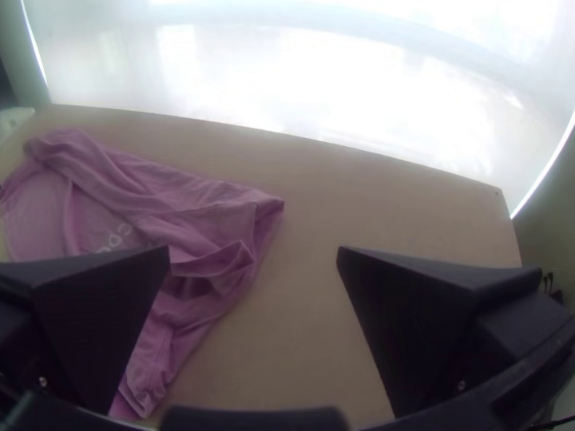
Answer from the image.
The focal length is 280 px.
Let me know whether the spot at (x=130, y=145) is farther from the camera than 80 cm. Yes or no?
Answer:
No
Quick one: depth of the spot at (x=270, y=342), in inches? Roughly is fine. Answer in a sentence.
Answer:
The spot at (x=270, y=342) is at a depth of 10 in.
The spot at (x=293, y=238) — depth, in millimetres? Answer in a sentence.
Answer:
The distance from the camera to the spot at (x=293, y=238) is 340 mm.
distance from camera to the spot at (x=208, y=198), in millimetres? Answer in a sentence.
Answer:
From the viewpoint of this photo, the spot at (x=208, y=198) is 352 mm away.
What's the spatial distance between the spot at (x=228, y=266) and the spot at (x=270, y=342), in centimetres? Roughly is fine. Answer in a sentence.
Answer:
Measured point to point, the spot at (x=228, y=266) and the spot at (x=270, y=342) are 9 cm apart.
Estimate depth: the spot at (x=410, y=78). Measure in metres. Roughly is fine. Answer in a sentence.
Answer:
The spot at (x=410, y=78) appears at a camera distance of 0.51 m.
